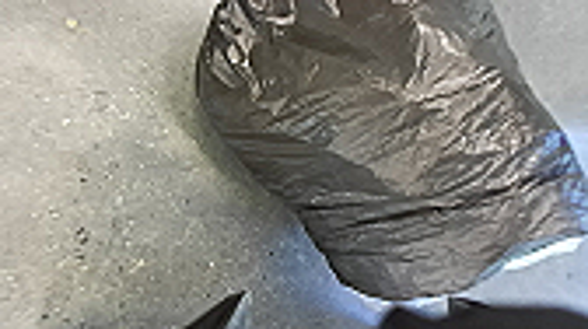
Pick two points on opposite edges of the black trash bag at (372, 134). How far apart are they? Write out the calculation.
Actual size: about 20.9 cm
Endpoints: (274, 192), (510, 54)
Apparent size = sqrt((510 - 274)^2 + (192 - 54)^2) = 273 px
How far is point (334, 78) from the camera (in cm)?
21.8
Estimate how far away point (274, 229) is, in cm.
43.2
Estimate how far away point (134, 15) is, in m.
0.335
